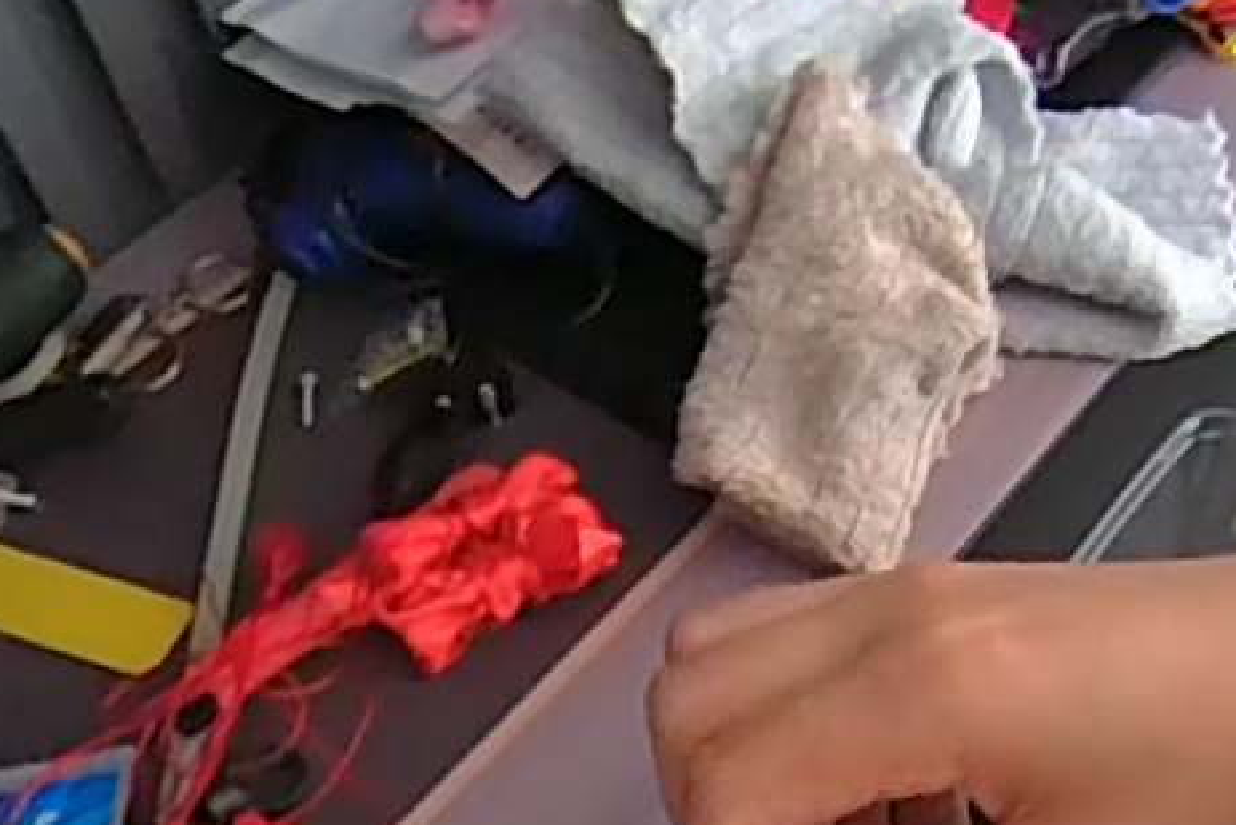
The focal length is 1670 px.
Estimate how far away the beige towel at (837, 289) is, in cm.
45.9
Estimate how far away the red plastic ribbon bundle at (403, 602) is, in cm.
44.0
